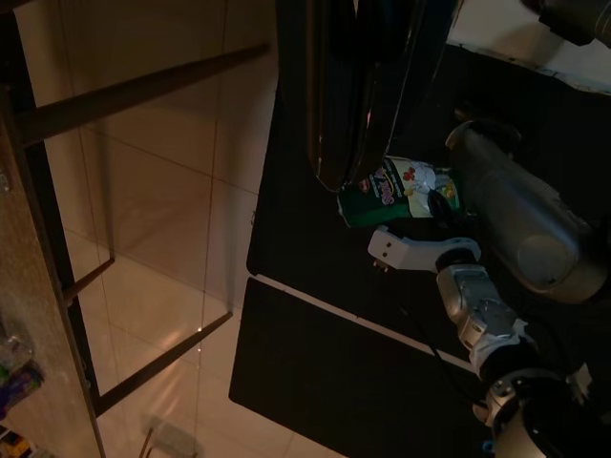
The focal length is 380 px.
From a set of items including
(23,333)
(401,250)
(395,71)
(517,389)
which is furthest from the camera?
(23,333)

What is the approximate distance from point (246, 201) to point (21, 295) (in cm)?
62.0

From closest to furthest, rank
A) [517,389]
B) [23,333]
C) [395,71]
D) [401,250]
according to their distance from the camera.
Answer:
[395,71], [517,389], [401,250], [23,333]

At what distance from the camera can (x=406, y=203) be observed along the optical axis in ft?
1.624

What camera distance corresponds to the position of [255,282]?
134.5 centimetres

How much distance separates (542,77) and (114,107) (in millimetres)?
850

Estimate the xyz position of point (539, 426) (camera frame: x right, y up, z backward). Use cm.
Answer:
(17.5, -14.5, -28.4)

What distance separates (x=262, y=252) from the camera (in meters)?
1.256

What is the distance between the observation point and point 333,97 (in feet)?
0.239

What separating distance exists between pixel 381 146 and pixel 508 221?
1.242 ft

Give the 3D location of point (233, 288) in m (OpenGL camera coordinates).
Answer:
(-0.271, -0.199, -1.391)

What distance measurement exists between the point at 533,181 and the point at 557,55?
52.2 centimetres

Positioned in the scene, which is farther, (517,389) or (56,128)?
(56,128)

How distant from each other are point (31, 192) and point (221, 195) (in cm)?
65.8

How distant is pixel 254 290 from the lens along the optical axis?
136.7 cm

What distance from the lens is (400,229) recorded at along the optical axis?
0.495 metres

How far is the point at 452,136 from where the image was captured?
0.559 metres

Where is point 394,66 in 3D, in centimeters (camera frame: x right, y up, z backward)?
(1.5, 2.9, -6.6)

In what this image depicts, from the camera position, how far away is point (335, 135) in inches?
3.15

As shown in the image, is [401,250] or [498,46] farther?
[498,46]

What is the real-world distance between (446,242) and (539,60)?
1.873 feet

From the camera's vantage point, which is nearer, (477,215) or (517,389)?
(517,389)

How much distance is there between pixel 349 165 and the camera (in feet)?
0.291
